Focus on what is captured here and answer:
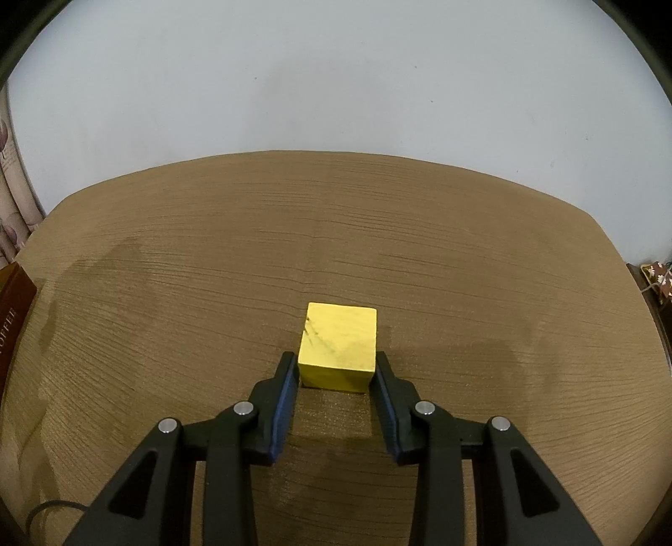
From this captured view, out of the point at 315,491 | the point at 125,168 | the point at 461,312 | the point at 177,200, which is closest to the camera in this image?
the point at 315,491

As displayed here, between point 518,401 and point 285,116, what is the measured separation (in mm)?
361

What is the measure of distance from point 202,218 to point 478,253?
236 mm

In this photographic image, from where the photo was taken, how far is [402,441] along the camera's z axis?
0.212ft

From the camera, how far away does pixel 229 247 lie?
18.2 cm

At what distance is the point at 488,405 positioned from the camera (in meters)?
0.104

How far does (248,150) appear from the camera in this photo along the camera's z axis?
314mm

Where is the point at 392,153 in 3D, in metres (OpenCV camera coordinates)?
(0.084, -0.165, 0.296)

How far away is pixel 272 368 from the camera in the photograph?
0.407 feet

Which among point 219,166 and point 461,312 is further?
point 219,166

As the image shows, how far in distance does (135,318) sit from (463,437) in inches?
7.81

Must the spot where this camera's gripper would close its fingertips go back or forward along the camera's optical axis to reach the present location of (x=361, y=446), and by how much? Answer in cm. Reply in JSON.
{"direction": "back", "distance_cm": 2.8}

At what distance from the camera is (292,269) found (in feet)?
0.543

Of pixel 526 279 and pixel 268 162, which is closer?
pixel 526 279

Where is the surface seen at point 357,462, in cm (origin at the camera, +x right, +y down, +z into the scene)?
(1.3, 8.3, 9.6)

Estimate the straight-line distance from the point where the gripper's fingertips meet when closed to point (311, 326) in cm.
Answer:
2.6

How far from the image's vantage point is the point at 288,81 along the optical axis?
237mm

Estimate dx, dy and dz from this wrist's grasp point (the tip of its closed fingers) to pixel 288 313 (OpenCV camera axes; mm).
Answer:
(-24, -18, 15)

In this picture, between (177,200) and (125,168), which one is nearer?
(177,200)

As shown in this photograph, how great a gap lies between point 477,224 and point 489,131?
168mm

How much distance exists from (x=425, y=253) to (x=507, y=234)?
0.100 meters

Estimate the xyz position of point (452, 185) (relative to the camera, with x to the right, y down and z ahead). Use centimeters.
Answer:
(13.4, -10.2, 24.1)

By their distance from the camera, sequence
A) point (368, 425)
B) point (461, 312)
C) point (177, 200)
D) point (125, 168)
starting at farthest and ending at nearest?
point (125, 168)
point (177, 200)
point (461, 312)
point (368, 425)

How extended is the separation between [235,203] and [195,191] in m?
0.073

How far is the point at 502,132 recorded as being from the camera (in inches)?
9.40

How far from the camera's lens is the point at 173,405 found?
0.108m

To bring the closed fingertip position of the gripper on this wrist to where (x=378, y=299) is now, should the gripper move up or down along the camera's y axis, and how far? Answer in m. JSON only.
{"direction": "up", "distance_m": 0.025}
